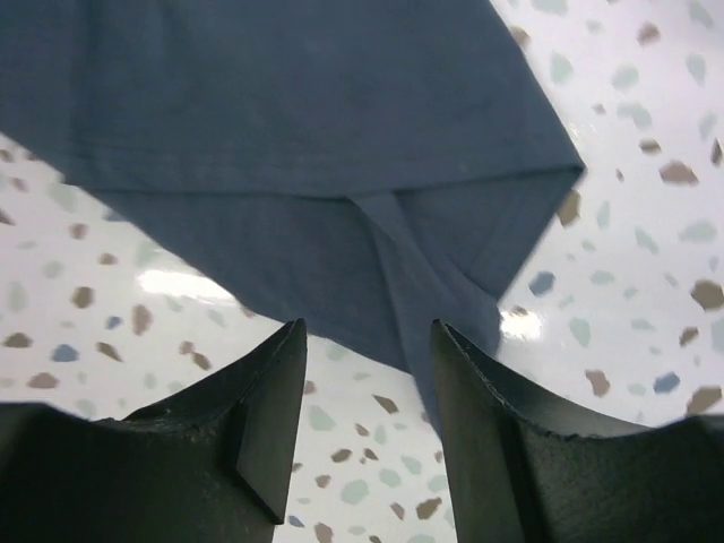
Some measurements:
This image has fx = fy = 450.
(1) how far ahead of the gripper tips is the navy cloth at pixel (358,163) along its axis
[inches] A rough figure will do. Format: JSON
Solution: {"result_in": 5}
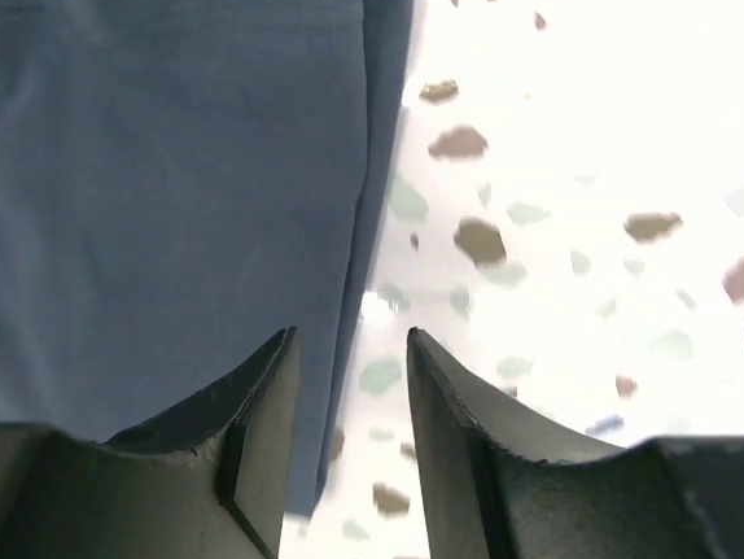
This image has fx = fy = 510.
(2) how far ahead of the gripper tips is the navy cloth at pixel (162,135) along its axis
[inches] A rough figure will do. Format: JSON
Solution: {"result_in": 3}
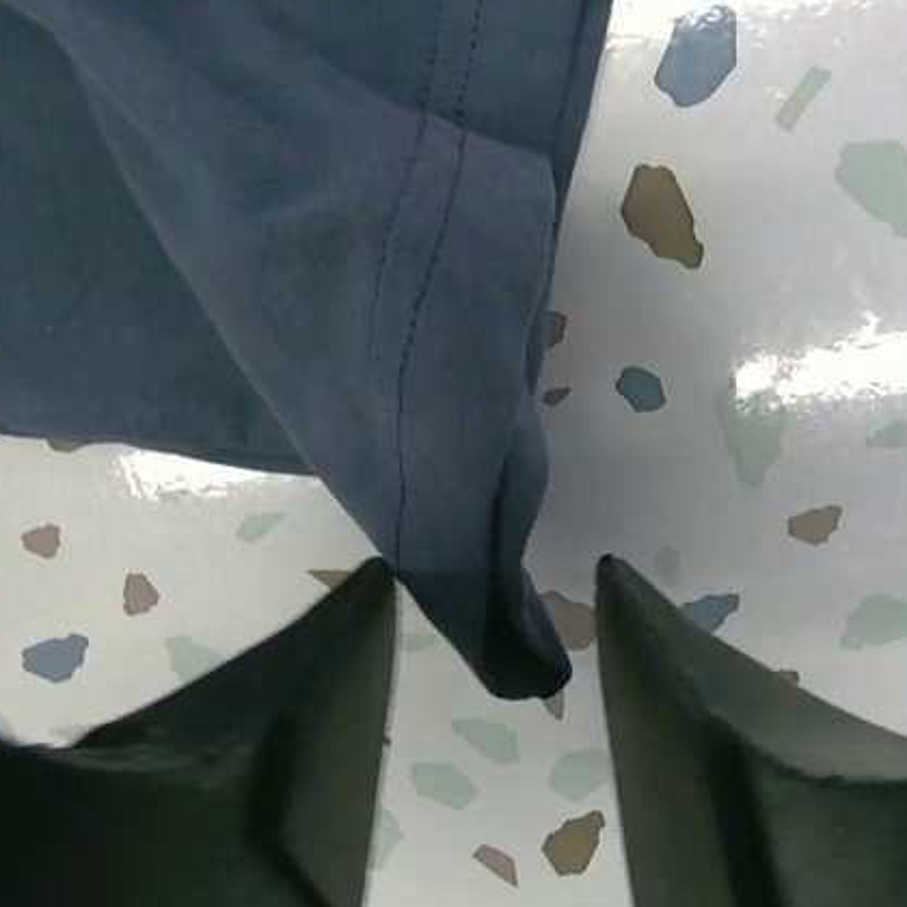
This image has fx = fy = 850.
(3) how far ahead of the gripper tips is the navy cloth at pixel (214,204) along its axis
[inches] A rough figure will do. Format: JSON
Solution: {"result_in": 1}
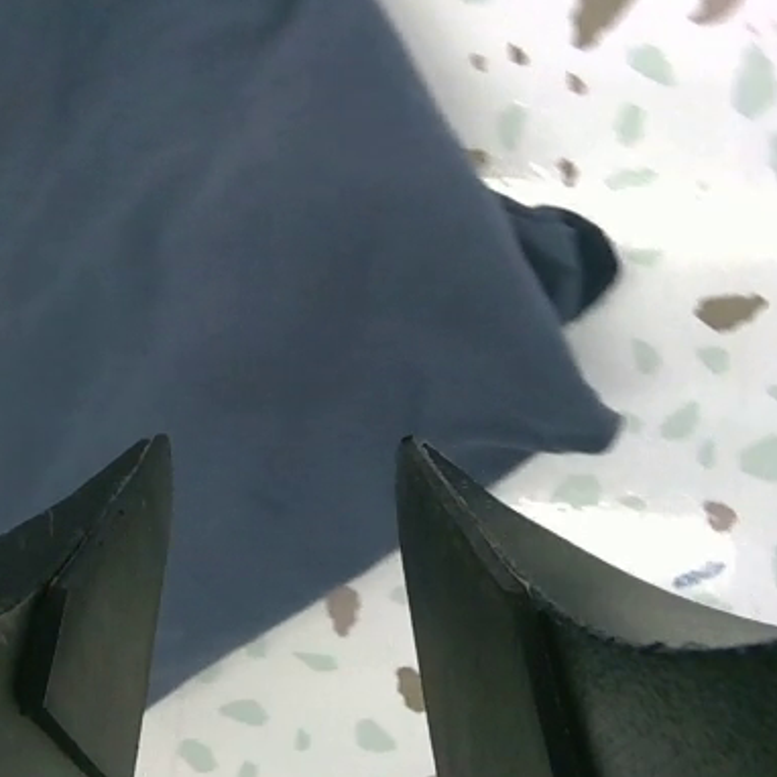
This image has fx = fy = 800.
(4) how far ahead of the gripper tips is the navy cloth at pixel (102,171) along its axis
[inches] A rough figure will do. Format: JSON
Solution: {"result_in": 5}
